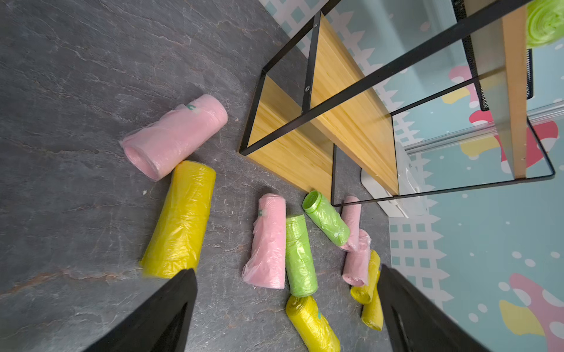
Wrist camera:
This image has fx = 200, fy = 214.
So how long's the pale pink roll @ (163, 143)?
Somewhere around 13.8 centimeters.
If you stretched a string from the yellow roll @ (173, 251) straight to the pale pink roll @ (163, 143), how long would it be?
Just about 11.8 centimeters.
